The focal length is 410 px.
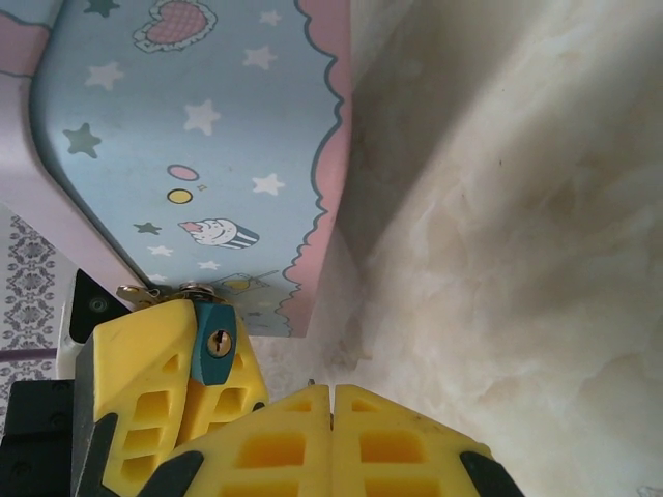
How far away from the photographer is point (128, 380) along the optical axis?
12.0 cm

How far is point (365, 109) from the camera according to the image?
0.19 m

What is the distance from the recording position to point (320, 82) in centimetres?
8.2

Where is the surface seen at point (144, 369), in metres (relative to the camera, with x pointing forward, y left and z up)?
(0.122, 0.056, -0.035)

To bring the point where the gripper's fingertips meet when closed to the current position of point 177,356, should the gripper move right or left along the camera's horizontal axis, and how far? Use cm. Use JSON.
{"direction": "left", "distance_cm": 4.9}

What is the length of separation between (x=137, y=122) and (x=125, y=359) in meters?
0.08

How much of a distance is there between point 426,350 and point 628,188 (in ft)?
0.31

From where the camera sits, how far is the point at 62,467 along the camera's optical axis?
0.15 meters

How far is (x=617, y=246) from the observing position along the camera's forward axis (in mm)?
87

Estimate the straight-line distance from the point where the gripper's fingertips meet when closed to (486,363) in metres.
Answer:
0.06

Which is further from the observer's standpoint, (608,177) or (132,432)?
(132,432)

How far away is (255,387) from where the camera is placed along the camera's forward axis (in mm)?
146

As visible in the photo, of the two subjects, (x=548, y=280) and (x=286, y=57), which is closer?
(x=286, y=57)

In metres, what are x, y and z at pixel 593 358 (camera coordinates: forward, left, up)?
(0.094, -0.061, -0.025)

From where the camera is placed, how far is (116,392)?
11.9cm

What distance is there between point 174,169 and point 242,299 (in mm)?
81

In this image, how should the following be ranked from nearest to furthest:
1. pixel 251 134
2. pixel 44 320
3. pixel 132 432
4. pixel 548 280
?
pixel 251 134 → pixel 548 280 → pixel 132 432 → pixel 44 320

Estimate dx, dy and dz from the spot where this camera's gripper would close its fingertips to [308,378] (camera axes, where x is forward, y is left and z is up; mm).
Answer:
(230, 19, -64)

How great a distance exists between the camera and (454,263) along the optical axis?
14.0cm

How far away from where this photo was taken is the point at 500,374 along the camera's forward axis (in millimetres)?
123

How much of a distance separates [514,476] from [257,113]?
12.4cm

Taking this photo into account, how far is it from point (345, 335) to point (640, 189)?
0.587 ft

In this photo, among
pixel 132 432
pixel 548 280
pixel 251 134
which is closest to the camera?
pixel 251 134

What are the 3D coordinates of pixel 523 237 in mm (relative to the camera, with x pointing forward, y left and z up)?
(111, -52, 4)

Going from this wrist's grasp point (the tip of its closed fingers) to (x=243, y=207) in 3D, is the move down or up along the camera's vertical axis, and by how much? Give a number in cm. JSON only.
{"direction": "up", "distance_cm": 4.6}
